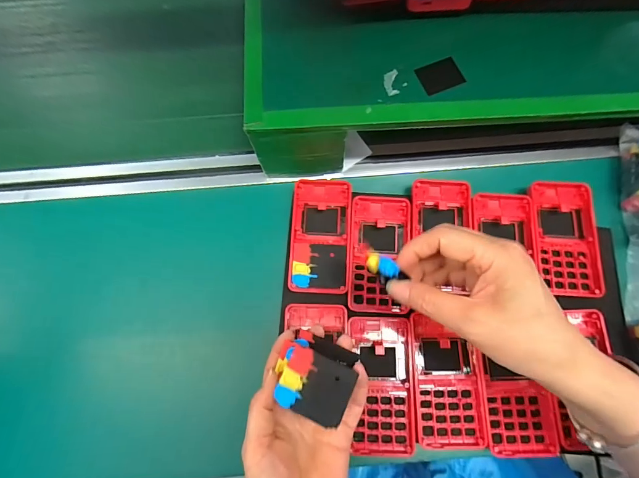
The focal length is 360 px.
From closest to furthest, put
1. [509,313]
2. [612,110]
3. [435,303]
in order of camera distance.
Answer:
[509,313], [435,303], [612,110]

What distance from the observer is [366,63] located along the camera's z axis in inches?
13.31

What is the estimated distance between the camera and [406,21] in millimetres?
352

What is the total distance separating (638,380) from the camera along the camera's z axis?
228 millimetres

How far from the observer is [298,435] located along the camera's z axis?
0.941 ft

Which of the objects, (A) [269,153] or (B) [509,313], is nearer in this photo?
(B) [509,313]

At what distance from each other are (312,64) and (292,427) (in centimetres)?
32.1

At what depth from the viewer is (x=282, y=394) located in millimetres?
274

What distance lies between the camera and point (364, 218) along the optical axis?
0.393 meters

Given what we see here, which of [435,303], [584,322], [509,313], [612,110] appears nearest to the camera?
[509,313]

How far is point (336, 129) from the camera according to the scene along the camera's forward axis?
0.326 metres

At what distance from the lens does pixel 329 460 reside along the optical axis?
0.887 feet

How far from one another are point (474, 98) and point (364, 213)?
0.497ft

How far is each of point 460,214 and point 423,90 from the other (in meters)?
0.140

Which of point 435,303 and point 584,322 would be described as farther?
point 584,322

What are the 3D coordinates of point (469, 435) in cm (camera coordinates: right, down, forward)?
(14.0, 18.4, 33.6)

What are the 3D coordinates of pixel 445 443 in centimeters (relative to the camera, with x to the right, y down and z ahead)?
(11.5, 18.7, 32.8)

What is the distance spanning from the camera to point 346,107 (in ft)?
1.064

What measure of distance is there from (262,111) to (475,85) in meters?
0.197

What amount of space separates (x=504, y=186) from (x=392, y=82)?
8.42 inches

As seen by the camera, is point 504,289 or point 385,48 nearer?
point 504,289

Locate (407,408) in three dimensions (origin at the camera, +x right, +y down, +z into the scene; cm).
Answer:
(8.3, 16.0, 33.9)

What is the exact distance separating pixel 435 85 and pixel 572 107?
12.4cm
